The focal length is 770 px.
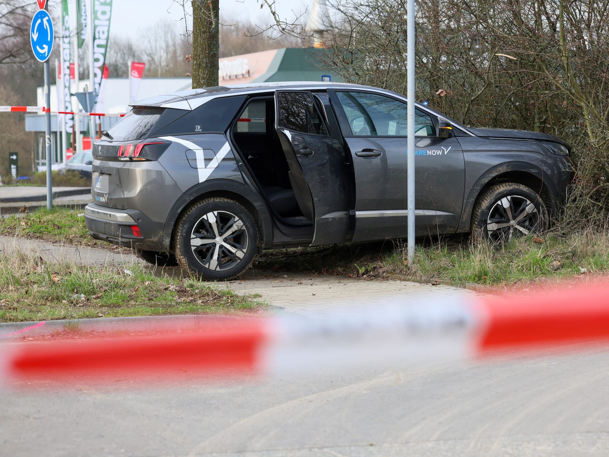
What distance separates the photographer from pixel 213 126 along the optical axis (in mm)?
7619

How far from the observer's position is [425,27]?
10283 mm

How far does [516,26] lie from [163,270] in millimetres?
5004

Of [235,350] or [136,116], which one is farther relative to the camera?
[136,116]

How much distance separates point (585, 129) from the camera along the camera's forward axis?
9133 millimetres

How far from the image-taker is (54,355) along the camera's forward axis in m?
5.34

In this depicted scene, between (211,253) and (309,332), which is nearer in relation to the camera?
(309,332)

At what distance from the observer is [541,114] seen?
395 inches

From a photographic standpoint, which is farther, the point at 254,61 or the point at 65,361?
the point at 254,61

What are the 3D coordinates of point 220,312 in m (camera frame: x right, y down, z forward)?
(-0.66, 0.67, 6.11)

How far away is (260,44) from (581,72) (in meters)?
63.5

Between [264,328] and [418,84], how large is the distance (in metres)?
5.77

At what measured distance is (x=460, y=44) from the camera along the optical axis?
10.1 m

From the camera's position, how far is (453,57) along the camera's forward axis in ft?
33.7

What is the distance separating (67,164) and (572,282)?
22.4 m

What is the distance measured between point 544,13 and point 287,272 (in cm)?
429

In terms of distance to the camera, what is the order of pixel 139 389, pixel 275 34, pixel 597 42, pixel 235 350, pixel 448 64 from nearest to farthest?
pixel 139 389 < pixel 235 350 < pixel 597 42 < pixel 448 64 < pixel 275 34

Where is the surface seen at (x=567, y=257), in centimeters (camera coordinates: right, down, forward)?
(267, 30, 778)

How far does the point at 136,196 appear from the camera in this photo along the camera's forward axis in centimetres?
735

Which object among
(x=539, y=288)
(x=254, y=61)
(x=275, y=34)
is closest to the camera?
(x=539, y=288)

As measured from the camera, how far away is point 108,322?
5.81 metres

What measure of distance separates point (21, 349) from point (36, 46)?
806cm

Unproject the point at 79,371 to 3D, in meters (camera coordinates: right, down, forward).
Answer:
(-1.45, 0.92, 4.98)
